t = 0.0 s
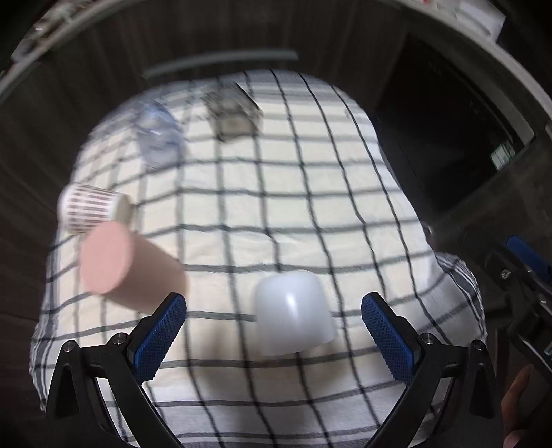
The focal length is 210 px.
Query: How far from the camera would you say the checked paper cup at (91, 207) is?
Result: 7.1 inches
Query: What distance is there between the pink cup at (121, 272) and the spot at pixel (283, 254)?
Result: 6.5 inches
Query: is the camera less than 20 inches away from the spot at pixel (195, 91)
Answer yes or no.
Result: yes
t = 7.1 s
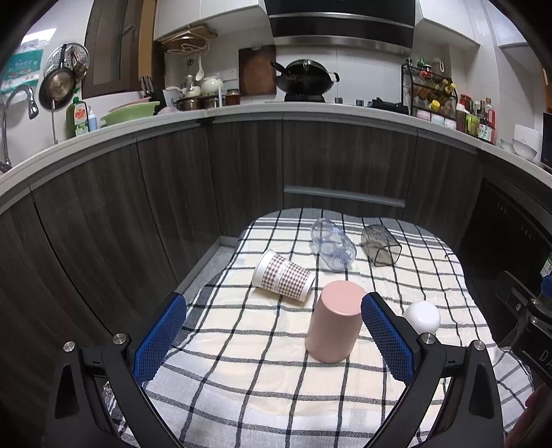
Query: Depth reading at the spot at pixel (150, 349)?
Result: 2.5 inches
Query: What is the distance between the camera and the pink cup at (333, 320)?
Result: 8.4 inches
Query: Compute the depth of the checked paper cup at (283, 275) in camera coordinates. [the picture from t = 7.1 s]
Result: 13.2 inches
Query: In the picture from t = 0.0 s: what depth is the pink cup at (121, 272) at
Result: 4.4 inches
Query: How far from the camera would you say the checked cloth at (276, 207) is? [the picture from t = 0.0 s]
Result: 10.1 inches
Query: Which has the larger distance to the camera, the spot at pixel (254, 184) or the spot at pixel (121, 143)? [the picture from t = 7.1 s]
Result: the spot at pixel (254, 184)
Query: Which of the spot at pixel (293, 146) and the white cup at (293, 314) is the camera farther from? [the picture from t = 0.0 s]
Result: the spot at pixel (293, 146)
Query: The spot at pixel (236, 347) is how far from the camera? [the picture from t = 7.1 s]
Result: 10.9 inches
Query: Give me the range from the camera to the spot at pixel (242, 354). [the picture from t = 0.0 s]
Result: 7.5 inches
